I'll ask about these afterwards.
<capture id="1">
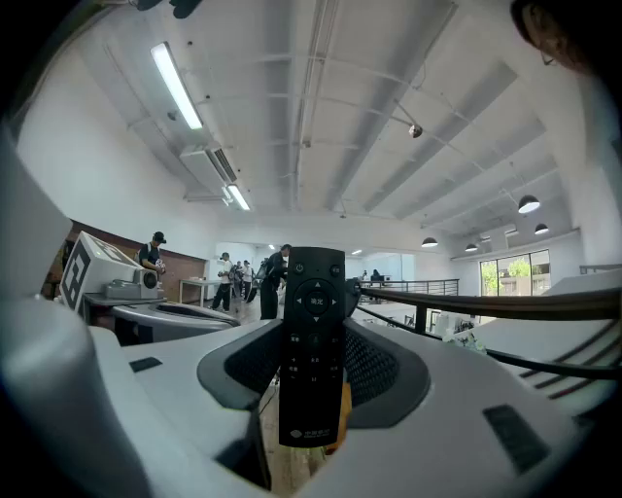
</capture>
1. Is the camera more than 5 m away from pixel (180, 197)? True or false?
False.
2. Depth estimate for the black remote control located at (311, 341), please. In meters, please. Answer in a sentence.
The camera is 0.09 m from the black remote control located at (311, 341).
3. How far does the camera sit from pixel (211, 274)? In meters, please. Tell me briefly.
4.24 m or so.
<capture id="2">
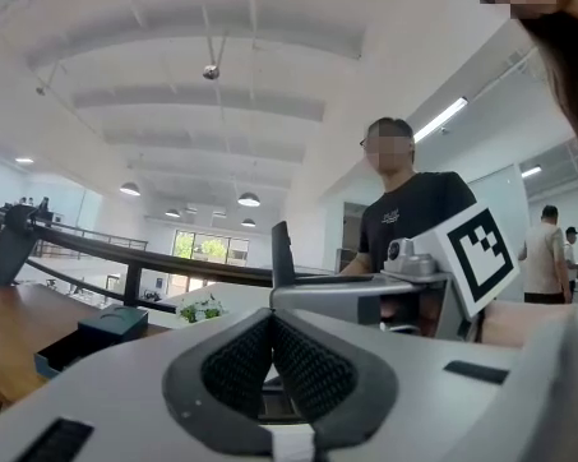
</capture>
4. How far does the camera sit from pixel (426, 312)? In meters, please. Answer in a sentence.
That's 0.13 m.
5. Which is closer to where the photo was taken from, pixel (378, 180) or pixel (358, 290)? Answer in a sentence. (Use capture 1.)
Pixel (358, 290) sits closer.
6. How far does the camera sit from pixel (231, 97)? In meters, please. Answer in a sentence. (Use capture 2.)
Pixel (231, 97) sits about 2.76 m away.
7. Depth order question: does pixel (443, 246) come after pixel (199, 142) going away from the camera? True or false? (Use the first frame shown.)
True.
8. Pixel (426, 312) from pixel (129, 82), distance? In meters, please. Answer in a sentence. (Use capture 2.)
That's roughly 4.34 m.
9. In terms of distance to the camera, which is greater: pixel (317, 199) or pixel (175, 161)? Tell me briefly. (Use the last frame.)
pixel (175, 161)
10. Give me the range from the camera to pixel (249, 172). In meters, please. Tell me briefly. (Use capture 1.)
Looks like 3.16 m.
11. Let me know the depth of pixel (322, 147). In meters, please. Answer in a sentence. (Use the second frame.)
The camera is 3.18 m from pixel (322, 147).
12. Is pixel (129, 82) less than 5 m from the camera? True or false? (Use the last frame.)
True.
